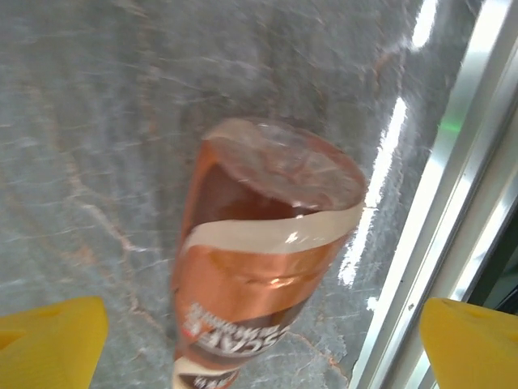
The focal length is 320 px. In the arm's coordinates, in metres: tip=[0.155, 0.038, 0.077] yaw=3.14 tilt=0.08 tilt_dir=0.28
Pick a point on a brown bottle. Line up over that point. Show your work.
Brown bottle: at (259, 243)
Where the gripper would land: (265, 292)
Error right in the picture ~ -0.001 m
Error up in the picture ~ 0.019 m
Picture right, in the arm's axes = (cos(yaw), sin(yaw)) = (cos(3.14), sin(3.14)) = (-1.000, 0.002)
Picture up, in the arm's axes = (-sin(yaw), cos(yaw)) = (-0.002, -1.000)
Move = error right * picture right + error up * picture up = -0.001 * (-1.000, 0.002) + 0.019 * (-0.002, -1.000) = (0.001, -0.019) m
Target = tip + move = (0.155, 0.038) + (0.001, -0.019) = (0.156, 0.019) m
Distance to move = sqrt(0.001**2 + (-0.019)**2) = 0.019 m
Lined up already (within 0.02 m)? 0.019 < 0.02, so yes
